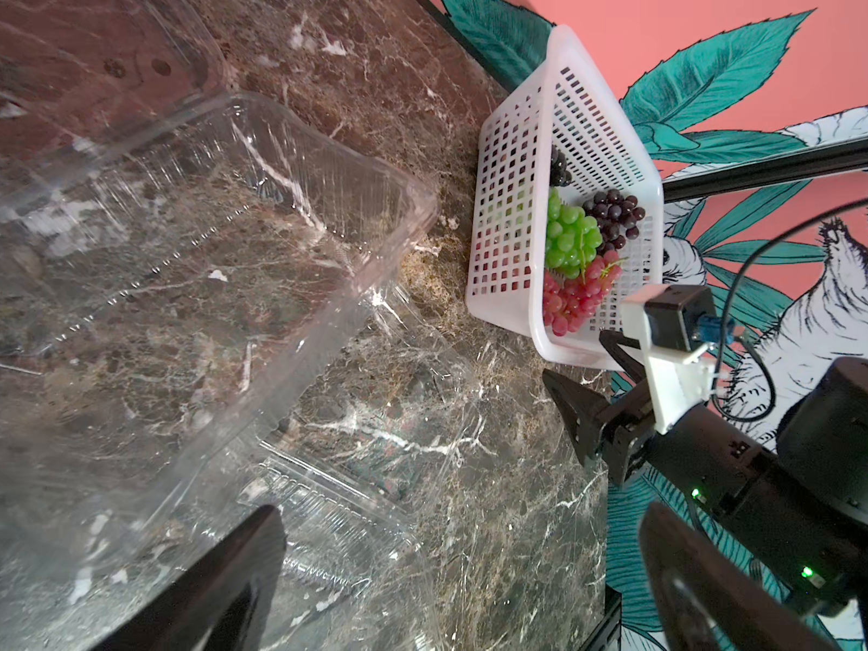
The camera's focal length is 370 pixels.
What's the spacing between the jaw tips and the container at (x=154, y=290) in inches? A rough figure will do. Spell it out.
Eight inches.

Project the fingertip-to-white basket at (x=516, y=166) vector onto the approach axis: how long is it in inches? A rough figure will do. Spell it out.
Eleven inches.

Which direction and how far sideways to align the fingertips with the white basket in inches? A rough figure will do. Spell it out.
Two inches to the right.

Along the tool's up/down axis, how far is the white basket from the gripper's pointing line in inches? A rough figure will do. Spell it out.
Two inches up.

